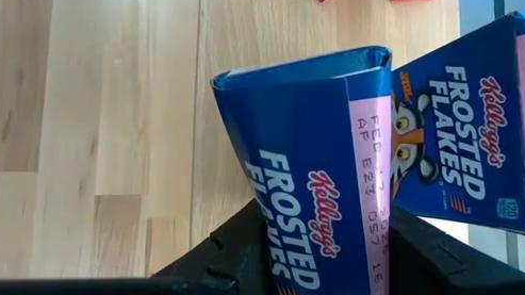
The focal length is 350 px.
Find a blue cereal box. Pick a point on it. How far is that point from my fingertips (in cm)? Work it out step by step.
Where the fingertips would meet: pixel (322, 204), depth: about 10.9 cm
Blue cereal box: pixel (501, 147), depth: about 11.8 cm
Ahead = object depth - fingertip depth = 11.8 - 10.9 = 0.9 cm
Right of the fingertips: about 6.3 cm
Down from the fingertips: about -1.8 cm
Straight-line distance = sqrt(ahead^2 + right^2 + down^2) = sqrt(0.9^2 + 6.3^2 + (-1.8)^2) = 6.6 cm
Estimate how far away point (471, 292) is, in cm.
5.0
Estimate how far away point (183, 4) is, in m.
0.345
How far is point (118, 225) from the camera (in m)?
0.307
